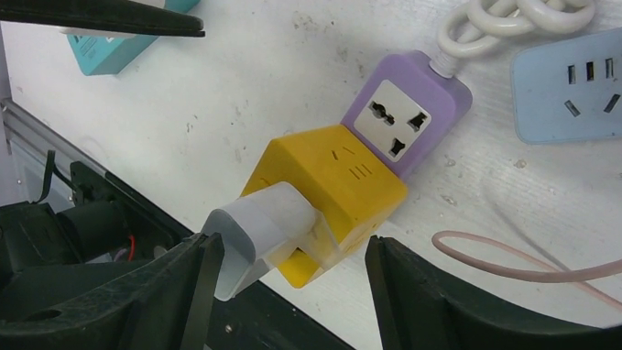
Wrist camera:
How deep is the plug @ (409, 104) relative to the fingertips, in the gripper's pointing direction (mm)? Roughly 87 millimetres.
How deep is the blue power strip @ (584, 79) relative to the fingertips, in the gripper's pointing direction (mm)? Roughly 60 millimetres.
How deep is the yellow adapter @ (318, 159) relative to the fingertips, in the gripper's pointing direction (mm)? Roughly 56 millimetres.
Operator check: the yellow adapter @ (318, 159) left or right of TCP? Right.
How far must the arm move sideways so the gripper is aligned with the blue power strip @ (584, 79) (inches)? Right 4.8 inches.
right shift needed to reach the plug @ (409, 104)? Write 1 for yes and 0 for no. 1
